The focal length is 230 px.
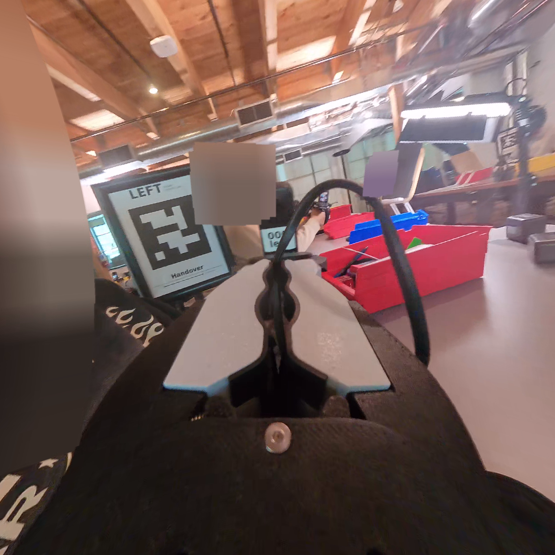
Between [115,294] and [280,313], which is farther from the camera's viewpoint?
[115,294]

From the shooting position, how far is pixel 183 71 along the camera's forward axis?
3144mm

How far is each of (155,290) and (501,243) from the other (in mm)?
920

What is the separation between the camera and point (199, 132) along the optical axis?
13.592ft

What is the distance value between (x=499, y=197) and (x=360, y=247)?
2.334 metres

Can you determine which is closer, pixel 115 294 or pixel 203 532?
pixel 203 532

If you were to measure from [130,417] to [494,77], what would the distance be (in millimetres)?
6839

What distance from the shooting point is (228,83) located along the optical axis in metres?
4.158

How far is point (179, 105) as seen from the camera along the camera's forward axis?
3.740m

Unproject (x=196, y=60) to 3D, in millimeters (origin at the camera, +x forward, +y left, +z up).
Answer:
(3483, 1208, 3245)

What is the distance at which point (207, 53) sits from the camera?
3389 mm

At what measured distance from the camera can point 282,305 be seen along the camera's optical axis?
0.131 metres

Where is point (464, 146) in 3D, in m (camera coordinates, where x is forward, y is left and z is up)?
(2.268, -1.826, 1.271)

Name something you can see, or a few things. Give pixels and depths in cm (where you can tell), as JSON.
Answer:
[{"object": "cable", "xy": [399, 255]}, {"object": "red divided bin", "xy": [420, 264], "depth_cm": 43.7}]

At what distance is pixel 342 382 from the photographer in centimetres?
6.5

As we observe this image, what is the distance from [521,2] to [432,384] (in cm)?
580.1

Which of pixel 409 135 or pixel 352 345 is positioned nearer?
pixel 352 345

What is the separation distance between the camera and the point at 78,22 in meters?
2.530
